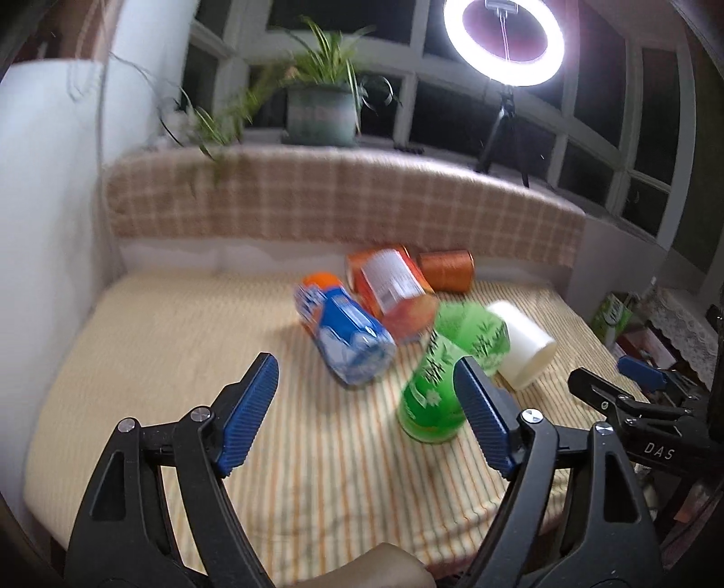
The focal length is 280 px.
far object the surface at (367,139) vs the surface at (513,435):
surface at (367,139)
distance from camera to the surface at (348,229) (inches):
16.4
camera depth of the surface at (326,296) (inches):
11.6
